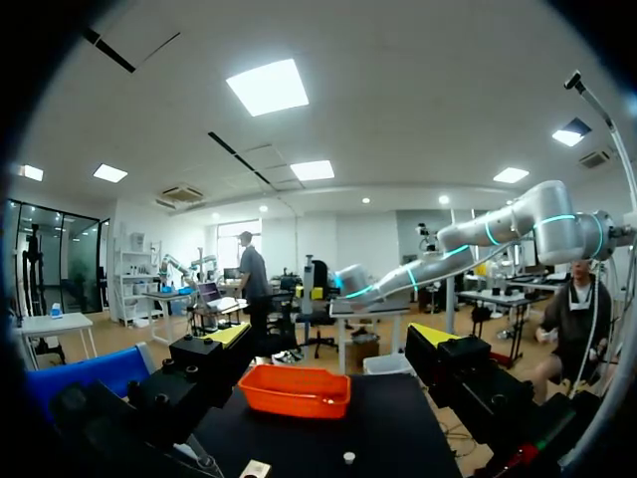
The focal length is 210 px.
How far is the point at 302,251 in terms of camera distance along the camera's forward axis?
5344 mm

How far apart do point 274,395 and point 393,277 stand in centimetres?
52.9

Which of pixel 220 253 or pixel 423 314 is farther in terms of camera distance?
pixel 220 253

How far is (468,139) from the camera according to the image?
201.2 cm

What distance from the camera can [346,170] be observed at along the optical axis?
3243 mm

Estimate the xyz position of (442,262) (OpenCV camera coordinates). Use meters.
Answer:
(0.387, 0.045, 0.647)

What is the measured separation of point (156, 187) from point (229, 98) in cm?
267.6

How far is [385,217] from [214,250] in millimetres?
4966

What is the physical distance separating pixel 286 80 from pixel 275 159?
1.523 metres

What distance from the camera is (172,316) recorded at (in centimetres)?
370.2

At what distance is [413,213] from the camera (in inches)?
207.92

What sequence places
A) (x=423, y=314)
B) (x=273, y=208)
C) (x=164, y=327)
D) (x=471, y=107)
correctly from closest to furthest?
(x=471, y=107), (x=164, y=327), (x=423, y=314), (x=273, y=208)

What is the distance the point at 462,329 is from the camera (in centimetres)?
281.3

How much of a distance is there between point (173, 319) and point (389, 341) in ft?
14.206

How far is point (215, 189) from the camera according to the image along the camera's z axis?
137.96 inches

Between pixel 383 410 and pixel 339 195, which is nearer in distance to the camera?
pixel 383 410

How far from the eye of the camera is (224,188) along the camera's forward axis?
11.573 feet

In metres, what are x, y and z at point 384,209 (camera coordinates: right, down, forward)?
(1.436, -1.014, 5.234)

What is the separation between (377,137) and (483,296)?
7.349 ft

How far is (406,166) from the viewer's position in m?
3.048

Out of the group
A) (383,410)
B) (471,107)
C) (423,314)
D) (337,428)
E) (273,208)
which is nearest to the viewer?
(337,428)

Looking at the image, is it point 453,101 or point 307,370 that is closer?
point 307,370

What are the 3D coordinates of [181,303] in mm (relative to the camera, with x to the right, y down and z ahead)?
(-3457, 1271, 3985)
